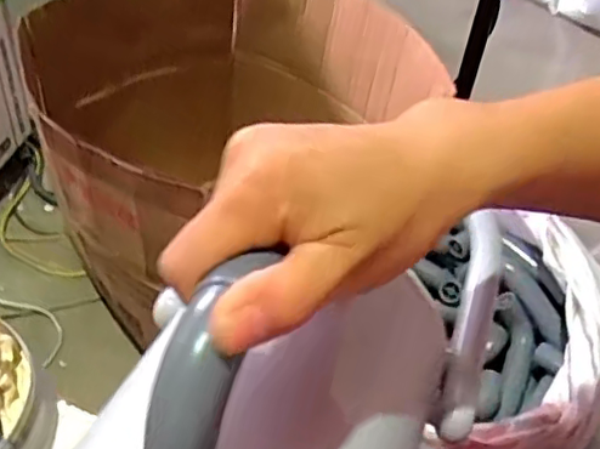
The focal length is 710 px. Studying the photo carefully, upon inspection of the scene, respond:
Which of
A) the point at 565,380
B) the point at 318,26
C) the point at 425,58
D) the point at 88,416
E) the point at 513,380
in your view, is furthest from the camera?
the point at 318,26

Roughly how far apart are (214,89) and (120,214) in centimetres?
71.8

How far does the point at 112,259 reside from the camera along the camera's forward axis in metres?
1.09

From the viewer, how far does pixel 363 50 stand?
147.1cm

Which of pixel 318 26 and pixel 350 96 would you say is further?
pixel 350 96

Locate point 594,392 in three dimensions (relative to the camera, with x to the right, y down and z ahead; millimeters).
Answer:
(265, 153, 669)

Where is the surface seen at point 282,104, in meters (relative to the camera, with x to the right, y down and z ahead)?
(-0.045, -0.283, 1.670)

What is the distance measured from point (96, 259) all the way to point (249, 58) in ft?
2.06

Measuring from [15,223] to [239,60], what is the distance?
0.68 m

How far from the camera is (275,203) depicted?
0.24m

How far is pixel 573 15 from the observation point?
2491mm

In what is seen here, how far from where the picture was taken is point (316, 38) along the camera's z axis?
1477 millimetres

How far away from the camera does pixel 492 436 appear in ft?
2.00

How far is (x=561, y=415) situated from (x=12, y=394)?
1.520ft

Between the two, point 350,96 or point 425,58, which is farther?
point 350,96

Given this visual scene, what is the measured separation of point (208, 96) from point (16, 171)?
54.5 cm

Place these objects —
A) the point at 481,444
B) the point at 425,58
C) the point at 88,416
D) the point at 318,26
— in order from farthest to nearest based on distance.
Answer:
the point at 318,26 > the point at 425,58 > the point at 481,444 > the point at 88,416

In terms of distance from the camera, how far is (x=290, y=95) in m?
1.64

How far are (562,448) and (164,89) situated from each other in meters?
1.25

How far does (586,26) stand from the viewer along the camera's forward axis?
8.357 ft

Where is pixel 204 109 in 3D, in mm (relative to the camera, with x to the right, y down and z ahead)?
(-233, -279, 1697)

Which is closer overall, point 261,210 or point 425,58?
point 261,210

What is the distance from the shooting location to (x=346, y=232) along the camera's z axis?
9.74 inches
